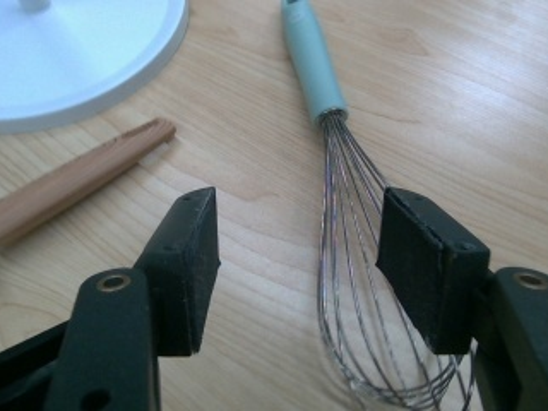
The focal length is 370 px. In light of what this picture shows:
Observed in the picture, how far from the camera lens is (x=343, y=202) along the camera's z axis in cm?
21.2

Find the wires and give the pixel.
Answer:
(350, 257)

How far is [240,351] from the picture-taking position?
0.580 feet

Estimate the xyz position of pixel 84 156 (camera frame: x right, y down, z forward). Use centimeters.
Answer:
(-10.1, -2.6, 20.0)

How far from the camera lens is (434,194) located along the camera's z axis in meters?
0.216

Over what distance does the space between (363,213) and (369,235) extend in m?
0.013

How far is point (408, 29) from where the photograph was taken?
10.91 inches

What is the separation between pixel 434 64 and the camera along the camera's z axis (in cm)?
26.2

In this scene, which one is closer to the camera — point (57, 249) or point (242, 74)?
point (57, 249)

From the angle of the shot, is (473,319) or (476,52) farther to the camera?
(476,52)

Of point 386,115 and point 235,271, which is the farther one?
point 386,115

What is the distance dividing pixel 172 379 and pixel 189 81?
0.596 feet

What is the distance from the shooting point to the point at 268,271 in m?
0.194

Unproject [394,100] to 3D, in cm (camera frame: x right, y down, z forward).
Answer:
(8.1, -7.0, 24.6)

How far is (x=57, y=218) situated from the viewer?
0.204 meters

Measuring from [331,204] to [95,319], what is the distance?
164mm

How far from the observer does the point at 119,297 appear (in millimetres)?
66

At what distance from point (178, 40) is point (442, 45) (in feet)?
0.627
